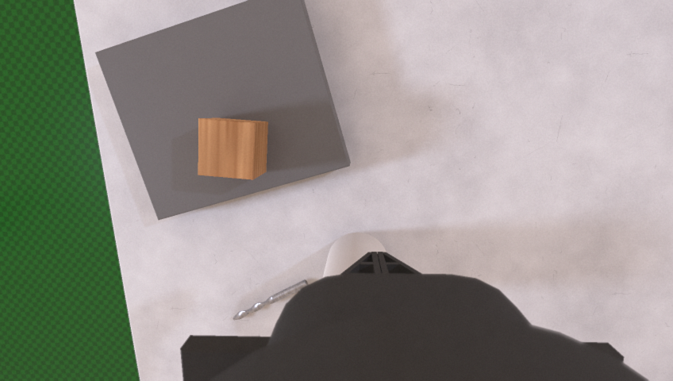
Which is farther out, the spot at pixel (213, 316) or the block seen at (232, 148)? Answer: The spot at pixel (213, 316).
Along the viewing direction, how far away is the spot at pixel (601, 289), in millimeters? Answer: 301 mm.
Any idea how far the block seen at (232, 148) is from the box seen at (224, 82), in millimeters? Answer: 55 mm.
